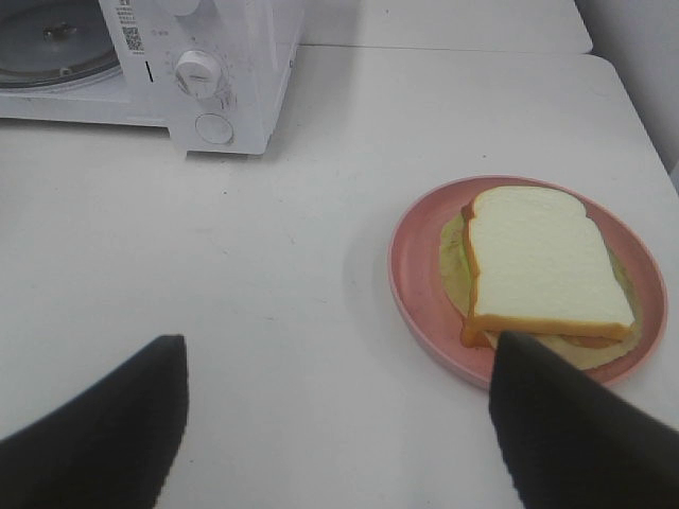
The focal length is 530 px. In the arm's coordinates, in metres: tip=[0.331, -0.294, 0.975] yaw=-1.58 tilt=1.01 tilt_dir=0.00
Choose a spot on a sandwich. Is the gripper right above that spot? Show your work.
Sandwich: pixel (541, 266)
Spot straight below the gripper: below the picture
Gap right in the picture ≈ 0.150 m
Gap up in the picture ≈ 0.164 m
Picture right, in the arm's axes = (cos(yaw), sin(yaw)) = (cos(-1.58), sin(-1.58)) = (-0.009, -1.000)
Picture up, in the arm's axes = (-sin(yaw), cos(yaw)) = (1.000, -0.009)
Move = gap right · picture right + gap up · picture up = 0.150 · (-0.009, -1.000) + 0.164 · (1.000, -0.009) = (0.163, -0.151) m
Goal = tip + move = (0.331, -0.294) + (0.163, -0.151) = (0.494, -0.445) m
Length of the move = √(0.163² + (-0.151)²) = 0.222 m
Lined up (within 0.02 m)? 0.222 ≥ 0.02, so no
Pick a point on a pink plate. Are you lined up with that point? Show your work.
Pink plate: pixel (419, 266)
Spot straight below the gripper: below the picture
Gap right in the picture ≈ 0.071 m
Gap up in the picture ≈ 0.197 m
Picture right, in the arm's axes = (cos(yaw), sin(yaw)) = (cos(-1.58), sin(-1.58)) = (-0.009, -1.000)
Picture up, in the arm's axes = (-sin(yaw), cos(yaw)) = (1.000, -0.009)
Move = gap right · picture right + gap up · picture up = 0.071 · (-0.009, -1.000) + 0.197 · (1.000, -0.009) = (0.196, -0.073) m
Goal = tip + move = (0.331, -0.294) + (0.196, -0.073) = (0.527, -0.367) m
Length of the move = √(0.196² + (-0.073)²) = 0.209 m
Lined up (within 0.02 m)? 0.209 ≥ 0.02, so no
